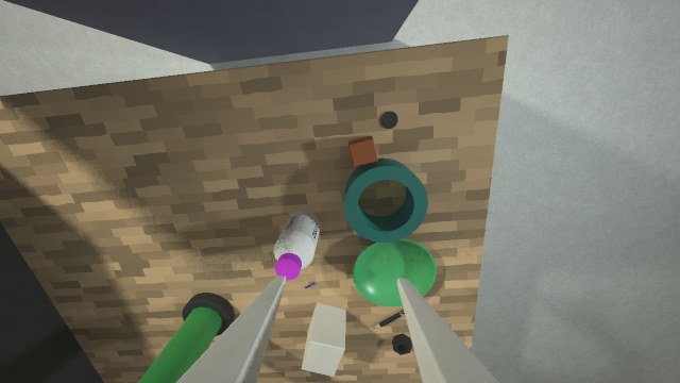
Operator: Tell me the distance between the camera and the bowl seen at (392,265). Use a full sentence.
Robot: Relative to the camera, the bowl seen at (392,265) sits at a depth of 40.0 centimeters.
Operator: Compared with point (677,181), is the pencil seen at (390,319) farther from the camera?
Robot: nope
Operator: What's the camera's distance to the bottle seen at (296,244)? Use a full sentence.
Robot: From where the picture was taken, the bottle seen at (296,244) is about 29.6 centimeters away.
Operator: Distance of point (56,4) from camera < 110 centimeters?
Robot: yep
